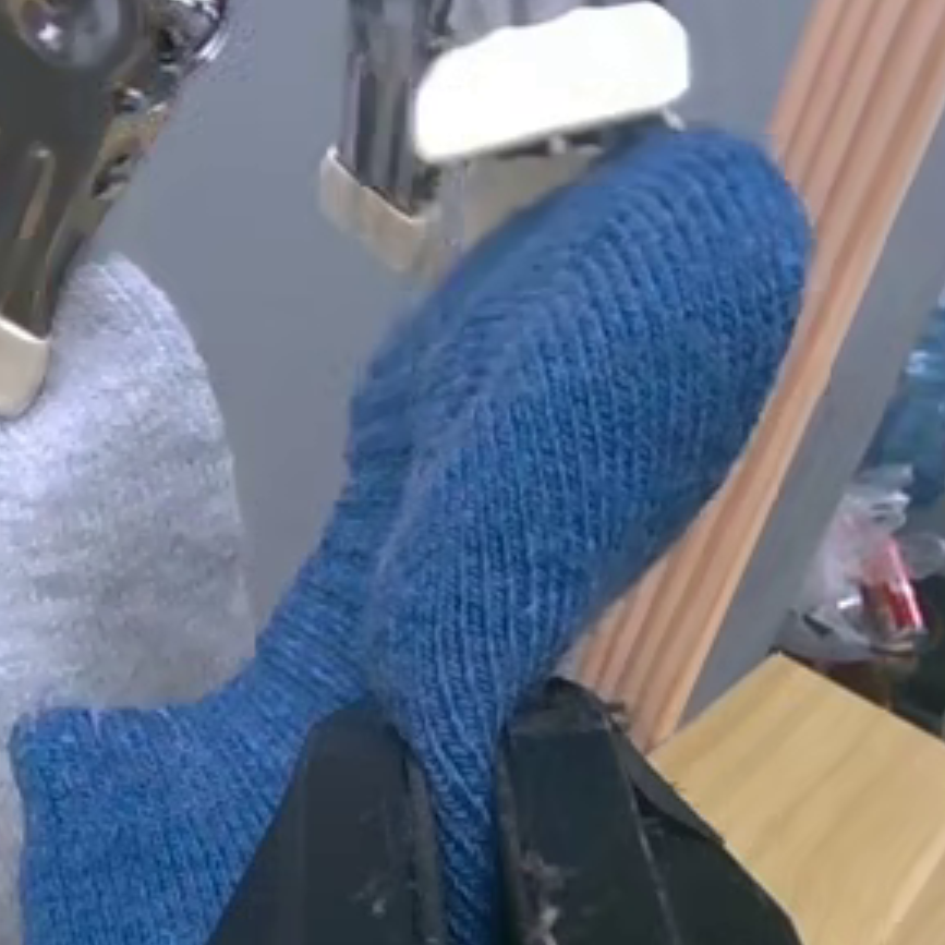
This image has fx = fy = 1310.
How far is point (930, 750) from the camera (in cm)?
51.2
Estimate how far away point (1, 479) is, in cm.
15.6
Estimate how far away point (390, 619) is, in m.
0.09
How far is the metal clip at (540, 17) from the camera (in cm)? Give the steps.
Real span ≈ 2.0 cm
Edges: (456, 17), (675, 17)
Apparent span = 675 - 456 = 219 px
Depth = focal length · real span / apparent span = 1310 · 2.0 / 219 = 12.0 cm
